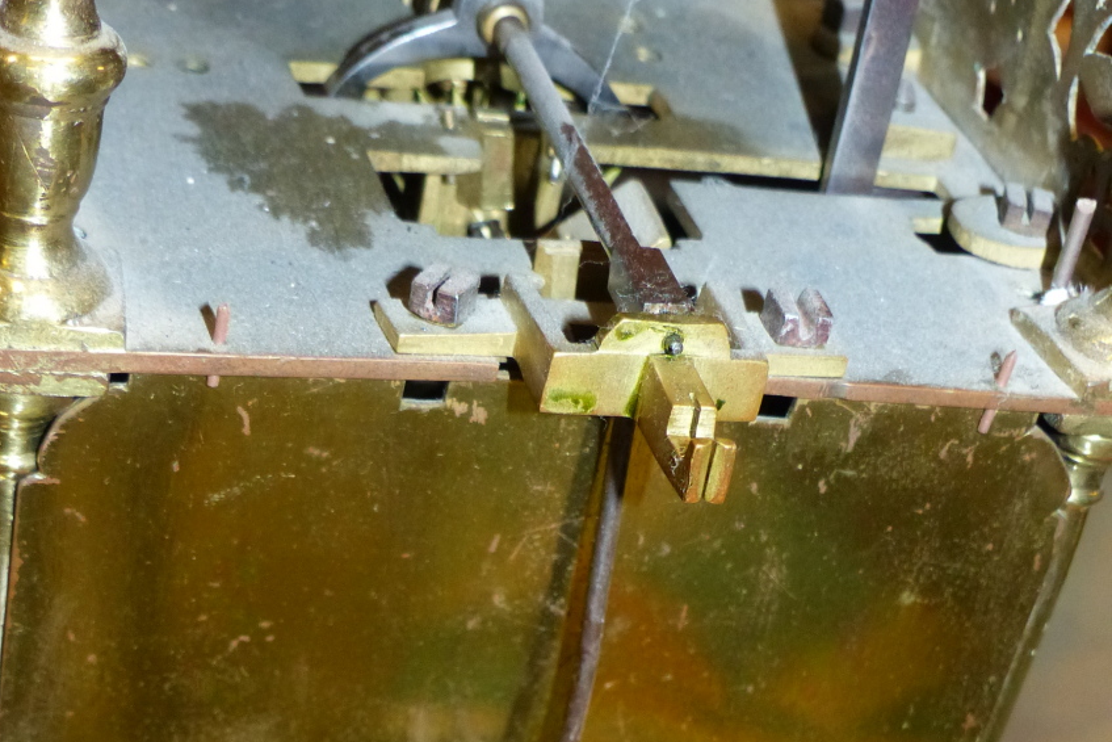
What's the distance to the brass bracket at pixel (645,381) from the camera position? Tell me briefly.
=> Along the camera's viewing axis, the brass bracket at pixel (645,381) is 35.1cm out.
